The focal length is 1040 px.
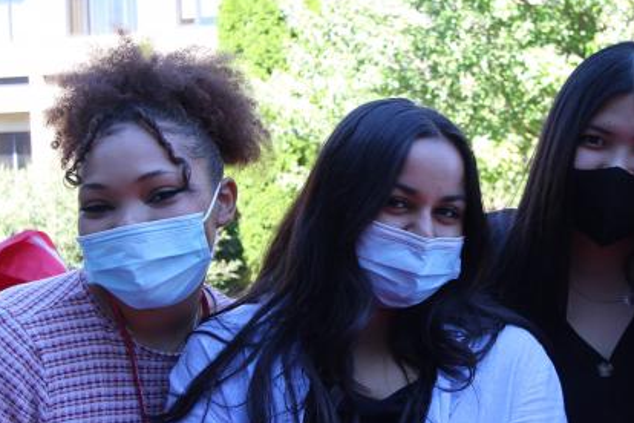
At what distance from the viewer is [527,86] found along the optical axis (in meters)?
10.4

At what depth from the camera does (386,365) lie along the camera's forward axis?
7.02 feet

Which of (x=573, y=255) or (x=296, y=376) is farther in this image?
(x=573, y=255)

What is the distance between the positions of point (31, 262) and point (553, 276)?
1.74 m

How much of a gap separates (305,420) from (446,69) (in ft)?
31.9

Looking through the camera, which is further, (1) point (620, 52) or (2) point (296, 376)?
(1) point (620, 52)

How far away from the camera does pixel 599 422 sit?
2277 mm

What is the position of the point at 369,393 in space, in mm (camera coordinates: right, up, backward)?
(106, -362, -2072)

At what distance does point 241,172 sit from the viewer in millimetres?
2548

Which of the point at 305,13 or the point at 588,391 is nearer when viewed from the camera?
the point at 588,391

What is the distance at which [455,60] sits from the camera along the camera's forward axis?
1124 cm

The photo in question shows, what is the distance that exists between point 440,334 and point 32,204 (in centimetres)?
1765

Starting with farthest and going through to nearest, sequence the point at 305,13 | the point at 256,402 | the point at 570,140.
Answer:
1. the point at 305,13
2. the point at 570,140
3. the point at 256,402

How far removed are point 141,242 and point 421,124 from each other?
0.62m

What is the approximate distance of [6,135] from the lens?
27.6m

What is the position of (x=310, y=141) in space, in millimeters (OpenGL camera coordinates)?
(-83, 914, -13731)

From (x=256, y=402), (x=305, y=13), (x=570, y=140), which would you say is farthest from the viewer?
(x=305, y=13)

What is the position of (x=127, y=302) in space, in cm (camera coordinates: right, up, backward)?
(-38, -18, -214)

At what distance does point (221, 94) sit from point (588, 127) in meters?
0.85

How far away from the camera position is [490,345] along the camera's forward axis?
6.76ft

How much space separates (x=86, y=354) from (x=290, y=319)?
408 millimetres

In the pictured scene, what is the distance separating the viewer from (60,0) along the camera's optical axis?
1055 inches

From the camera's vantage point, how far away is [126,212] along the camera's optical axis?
85.6 inches
